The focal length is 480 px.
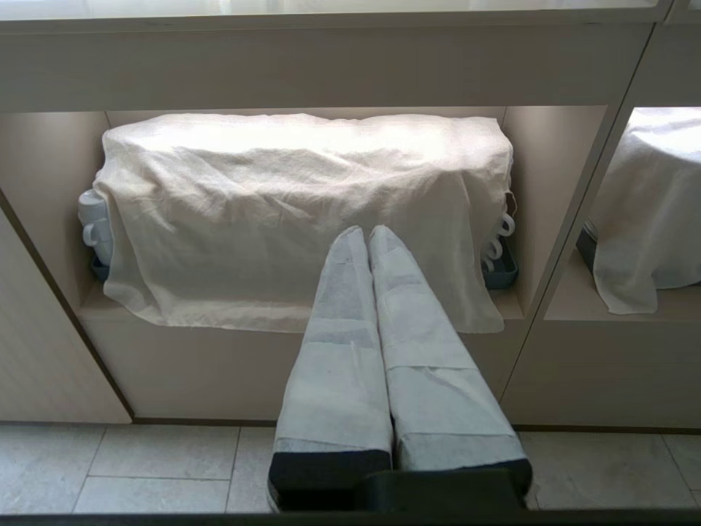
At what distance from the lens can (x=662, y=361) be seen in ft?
3.047

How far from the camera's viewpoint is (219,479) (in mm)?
1031

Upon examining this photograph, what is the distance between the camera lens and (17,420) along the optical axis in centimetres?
107.7

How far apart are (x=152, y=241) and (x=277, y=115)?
0.342m

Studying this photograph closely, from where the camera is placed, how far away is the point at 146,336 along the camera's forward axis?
2.887ft

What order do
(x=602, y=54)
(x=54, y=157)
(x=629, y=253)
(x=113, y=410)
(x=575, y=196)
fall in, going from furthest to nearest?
1. (x=113, y=410)
2. (x=629, y=253)
3. (x=54, y=157)
4. (x=575, y=196)
5. (x=602, y=54)

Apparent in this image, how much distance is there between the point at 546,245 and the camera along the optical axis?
2.494ft

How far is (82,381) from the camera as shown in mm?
959

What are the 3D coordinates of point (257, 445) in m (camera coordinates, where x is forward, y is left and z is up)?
(1.085, 0.217, -0.421)

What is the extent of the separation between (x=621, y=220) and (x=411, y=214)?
39.1cm

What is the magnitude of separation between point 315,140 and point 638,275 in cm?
61.5

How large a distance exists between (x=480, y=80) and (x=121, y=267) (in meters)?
0.670

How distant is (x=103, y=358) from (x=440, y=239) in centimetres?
69.7

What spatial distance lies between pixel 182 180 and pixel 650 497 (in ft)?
3.774

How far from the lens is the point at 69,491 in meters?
1.006

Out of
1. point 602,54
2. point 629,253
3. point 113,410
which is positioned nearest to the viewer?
point 602,54

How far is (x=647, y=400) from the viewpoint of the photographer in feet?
3.352

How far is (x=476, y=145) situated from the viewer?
848mm

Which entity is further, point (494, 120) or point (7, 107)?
point (494, 120)

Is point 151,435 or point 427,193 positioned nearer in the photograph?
point 427,193

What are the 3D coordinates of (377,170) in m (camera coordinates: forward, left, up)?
(0.830, -0.044, 0.159)

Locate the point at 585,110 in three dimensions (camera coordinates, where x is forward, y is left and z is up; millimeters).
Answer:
(628, -301, 195)

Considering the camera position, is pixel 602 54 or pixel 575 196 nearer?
pixel 602 54
